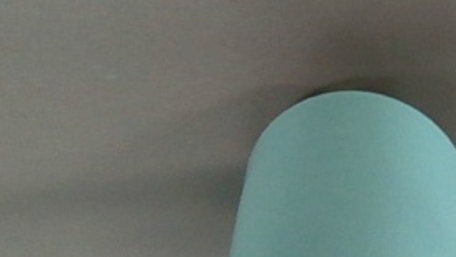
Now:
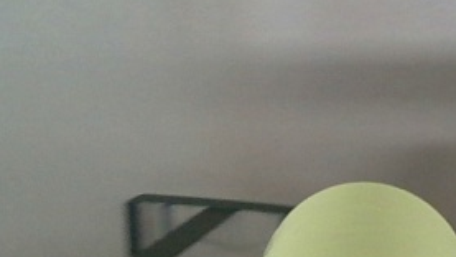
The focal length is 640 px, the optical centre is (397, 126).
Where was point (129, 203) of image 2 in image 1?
out of view
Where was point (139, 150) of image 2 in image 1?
out of view
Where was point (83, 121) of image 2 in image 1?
out of view
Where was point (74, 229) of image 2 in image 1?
out of view
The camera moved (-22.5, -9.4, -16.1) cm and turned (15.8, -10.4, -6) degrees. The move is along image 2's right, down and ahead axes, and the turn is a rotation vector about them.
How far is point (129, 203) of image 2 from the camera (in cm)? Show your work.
In image 1: out of view, so can't triangulate
Depth ~ 40.4 cm
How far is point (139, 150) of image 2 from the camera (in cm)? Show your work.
In image 1: out of view, so can't triangulate
Depth ~ 40.0 cm
